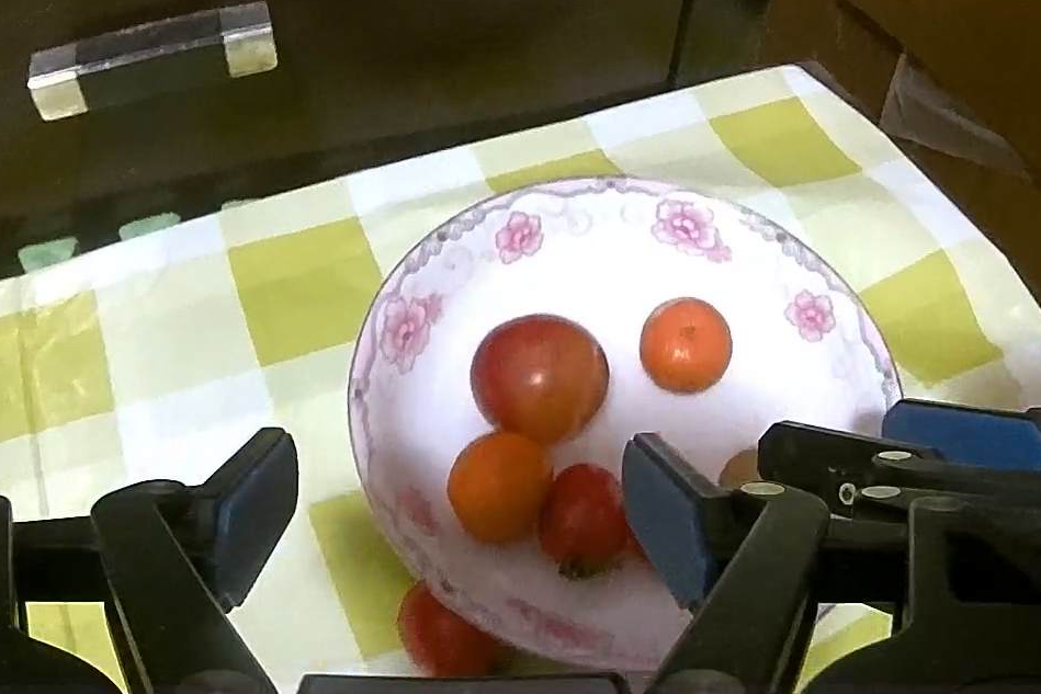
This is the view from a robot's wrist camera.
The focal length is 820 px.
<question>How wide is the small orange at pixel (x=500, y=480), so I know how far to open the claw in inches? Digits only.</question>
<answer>1.1</answer>
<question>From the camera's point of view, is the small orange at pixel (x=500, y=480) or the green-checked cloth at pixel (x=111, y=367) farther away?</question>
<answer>green-checked cloth</answer>
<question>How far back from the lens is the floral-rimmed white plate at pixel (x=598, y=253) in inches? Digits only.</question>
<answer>12.3</answer>
